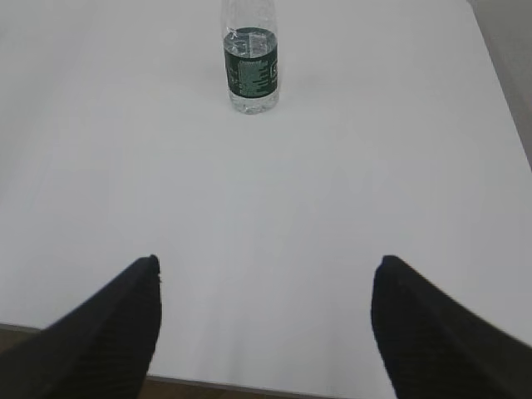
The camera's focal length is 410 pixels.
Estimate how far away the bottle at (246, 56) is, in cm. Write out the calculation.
True span ≈ 5.6 cm
Edges: (224, 57), (277, 56)
Apparent span = √((277 − 224)² + (57 − 56)²) = 53 px
Depth = focal length × true span / apparent span = 410 × 5.6 / 53 = 43.3 cm
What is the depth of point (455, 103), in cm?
50.2
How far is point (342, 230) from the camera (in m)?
0.395
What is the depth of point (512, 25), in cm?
61.3
